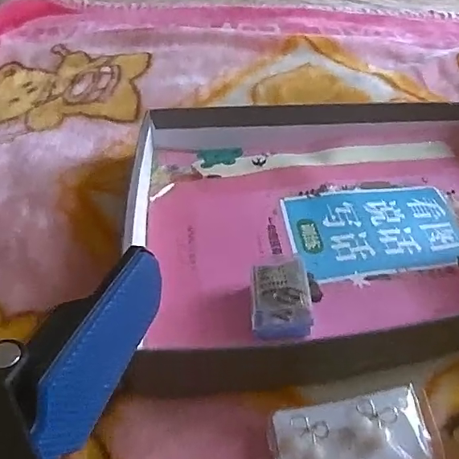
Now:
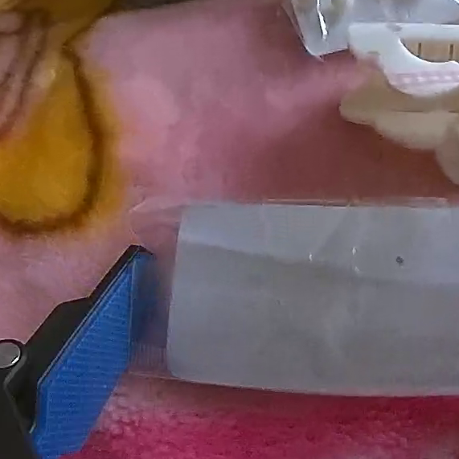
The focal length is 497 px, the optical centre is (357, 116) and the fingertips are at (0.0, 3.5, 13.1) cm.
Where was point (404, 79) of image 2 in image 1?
out of view
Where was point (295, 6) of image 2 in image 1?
[278, 444]
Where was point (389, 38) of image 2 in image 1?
out of view
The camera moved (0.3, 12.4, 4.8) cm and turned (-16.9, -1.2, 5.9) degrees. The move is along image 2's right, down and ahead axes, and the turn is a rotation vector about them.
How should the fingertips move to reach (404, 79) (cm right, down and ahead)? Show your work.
Same point in image 1: out of view, so can't triangulate
Depth by eye ≈ 11.9 cm
Right of the camera = (x − centre x) × depth / focal length = (404 − 357) × 11.9 / 497 = 1.1 cm
Down from the camera = (y − centre y) × depth / focal length = (79 − 116) × 11.9 / 497 = -0.9 cm
From the fingertips = (right, down, depth) − fingertips = (1.1, -0.9, 11.9) − (0.0, 3.5, 13.1) = (1.1, -4.4, -1.2) cm
Between the fingers? no
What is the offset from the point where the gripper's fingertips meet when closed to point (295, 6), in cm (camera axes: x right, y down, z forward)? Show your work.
Same point in image 1: (278, 444)
Lens distortion: too large to triangulate
Depth by eye ≈ 16.3 cm
Right of the camera = (x − centre x) × depth / focal length = (295 − 357) × 16.3 / 497 = -2.0 cm
Down from the camera = (y − centre y) × depth / focal length = (6 − 116) × 16.3 / 497 = -3.6 cm
From the fingertips = (right, down, depth) − fingertips = (-2.0, -3.6, 16.3) − (0.0, 3.5, 13.1) = (-2.0, -7.1, 3.2) cm
Between the fingers? no
